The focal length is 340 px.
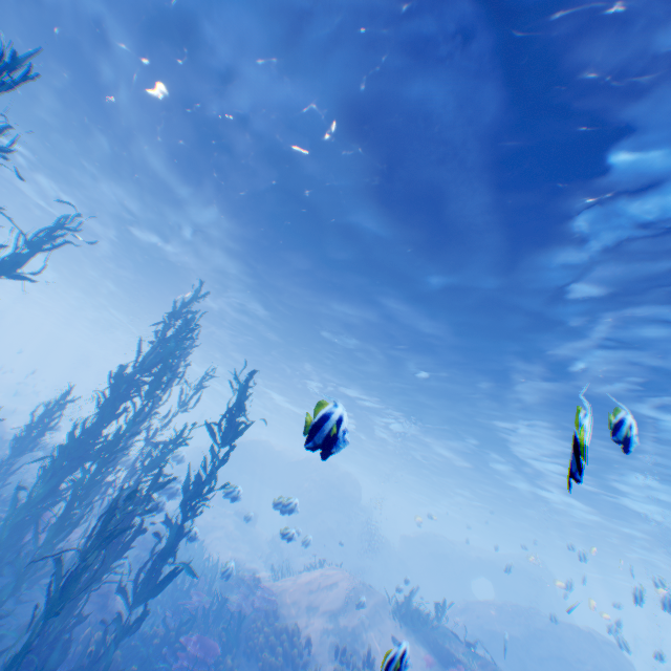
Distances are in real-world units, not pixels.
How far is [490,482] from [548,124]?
28232mm

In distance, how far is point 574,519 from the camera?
26484mm

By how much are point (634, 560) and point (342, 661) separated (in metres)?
33.2

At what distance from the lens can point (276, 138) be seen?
9070 millimetres

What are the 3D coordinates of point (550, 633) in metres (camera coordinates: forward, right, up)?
(19.66, 12.62, -17.48)

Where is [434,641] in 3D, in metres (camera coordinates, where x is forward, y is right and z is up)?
(12.44, 3.67, -11.33)

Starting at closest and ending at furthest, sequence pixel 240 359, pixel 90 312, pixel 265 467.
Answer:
pixel 240 359, pixel 265 467, pixel 90 312

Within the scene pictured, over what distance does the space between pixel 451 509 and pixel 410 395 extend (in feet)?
116

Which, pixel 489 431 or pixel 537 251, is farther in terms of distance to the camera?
pixel 489 431

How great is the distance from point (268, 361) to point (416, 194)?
62.6ft

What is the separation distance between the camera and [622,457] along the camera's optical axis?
1543 cm

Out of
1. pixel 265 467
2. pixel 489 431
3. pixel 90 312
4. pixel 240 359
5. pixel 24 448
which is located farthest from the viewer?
pixel 90 312

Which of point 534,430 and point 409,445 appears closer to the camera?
point 534,430

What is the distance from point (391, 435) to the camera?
28359 mm

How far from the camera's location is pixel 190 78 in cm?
864

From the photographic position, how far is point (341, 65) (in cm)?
696

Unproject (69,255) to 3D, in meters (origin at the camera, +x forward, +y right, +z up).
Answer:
(24.39, -19.32, 5.83)

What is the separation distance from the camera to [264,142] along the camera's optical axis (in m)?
9.30

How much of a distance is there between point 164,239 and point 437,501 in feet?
151

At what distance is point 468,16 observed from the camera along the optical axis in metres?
5.58

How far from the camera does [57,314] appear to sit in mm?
48594

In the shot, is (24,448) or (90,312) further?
(90,312)

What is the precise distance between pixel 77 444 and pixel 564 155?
1239cm
